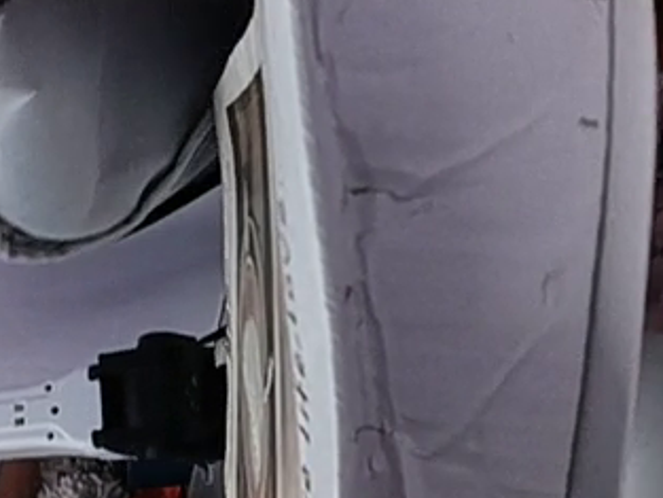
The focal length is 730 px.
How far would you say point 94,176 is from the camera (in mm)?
213

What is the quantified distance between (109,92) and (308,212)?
0.137 metres

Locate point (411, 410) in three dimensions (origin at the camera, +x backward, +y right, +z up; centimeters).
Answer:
(-8.8, 1.0, -2.0)

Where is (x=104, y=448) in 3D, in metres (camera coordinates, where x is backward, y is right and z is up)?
(-0.456, -0.150, -0.132)

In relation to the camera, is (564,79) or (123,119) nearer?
(564,79)

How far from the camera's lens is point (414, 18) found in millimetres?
85

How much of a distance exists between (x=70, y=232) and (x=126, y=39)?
2.61 inches

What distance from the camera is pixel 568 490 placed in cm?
9.5

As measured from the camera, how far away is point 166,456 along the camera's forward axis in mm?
467

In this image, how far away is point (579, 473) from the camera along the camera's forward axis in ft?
0.309

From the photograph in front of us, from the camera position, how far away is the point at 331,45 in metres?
0.083

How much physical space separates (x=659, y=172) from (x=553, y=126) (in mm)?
90

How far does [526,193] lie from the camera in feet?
0.291

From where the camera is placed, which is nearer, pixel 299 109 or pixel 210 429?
pixel 299 109

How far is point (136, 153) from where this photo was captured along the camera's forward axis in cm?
22.4

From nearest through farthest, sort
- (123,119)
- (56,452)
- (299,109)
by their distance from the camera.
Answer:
(299,109)
(123,119)
(56,452)

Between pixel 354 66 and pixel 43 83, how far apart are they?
120mm

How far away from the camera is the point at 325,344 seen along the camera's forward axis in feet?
0.268

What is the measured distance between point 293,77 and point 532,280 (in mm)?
39

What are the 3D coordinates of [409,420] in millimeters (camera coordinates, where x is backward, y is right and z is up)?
(-88, 10, -21)

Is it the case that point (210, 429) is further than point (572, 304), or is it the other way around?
point (210, 429)

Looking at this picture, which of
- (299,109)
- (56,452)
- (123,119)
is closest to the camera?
(299,109)
